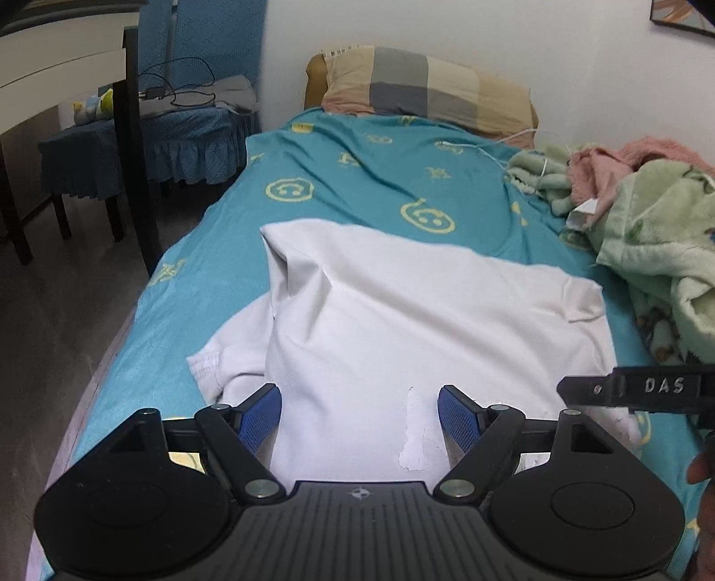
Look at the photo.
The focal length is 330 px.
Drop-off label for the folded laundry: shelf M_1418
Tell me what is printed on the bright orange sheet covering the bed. The sheet is teal rather than orange, and it has yellow cartoon faces and stars on it.
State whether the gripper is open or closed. The gripper is open, with its two jaws apart.
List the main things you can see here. White garment, bed, pillow, blankets, table, gripper
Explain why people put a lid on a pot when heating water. A lid traps heat and steam, so the water boils faster.
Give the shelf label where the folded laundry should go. Shelf M_1418
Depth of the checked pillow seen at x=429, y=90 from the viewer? Close to 81 cm.
